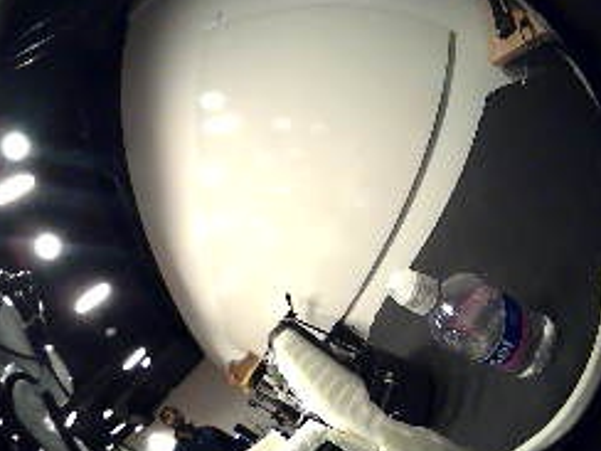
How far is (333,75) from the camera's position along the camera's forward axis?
2.183 feet

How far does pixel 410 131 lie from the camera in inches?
25.16

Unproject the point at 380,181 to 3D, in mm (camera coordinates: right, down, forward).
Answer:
(346, -195, 776)

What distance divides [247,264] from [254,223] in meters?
0.43

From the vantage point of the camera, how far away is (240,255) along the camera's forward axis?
146.4 centimetres

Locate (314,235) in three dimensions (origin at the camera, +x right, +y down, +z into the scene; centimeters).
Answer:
(7.7, 5.4, 104.6)

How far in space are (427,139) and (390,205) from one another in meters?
0.32

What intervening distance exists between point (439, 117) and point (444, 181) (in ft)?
0.84

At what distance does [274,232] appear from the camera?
1.18 meters

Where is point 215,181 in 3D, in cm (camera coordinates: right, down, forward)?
(-60.3, -32.8, 125.8)

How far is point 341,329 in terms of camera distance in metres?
1.23

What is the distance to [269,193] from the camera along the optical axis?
1081 mm

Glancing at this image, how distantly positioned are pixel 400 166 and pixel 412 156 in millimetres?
65

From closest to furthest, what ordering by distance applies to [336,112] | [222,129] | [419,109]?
[419,109], [336,112], [222,129]

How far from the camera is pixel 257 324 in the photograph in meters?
1.83

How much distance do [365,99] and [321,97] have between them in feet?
0.63

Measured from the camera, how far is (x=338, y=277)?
108.0 centimetres

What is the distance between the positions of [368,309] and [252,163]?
112.3 centimetres

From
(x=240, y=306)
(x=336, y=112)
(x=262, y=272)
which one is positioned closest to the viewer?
(x=336, y=112)

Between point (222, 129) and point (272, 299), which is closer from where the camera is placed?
point (222, 129)

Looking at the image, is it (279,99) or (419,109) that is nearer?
(419,109)

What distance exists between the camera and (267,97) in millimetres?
837
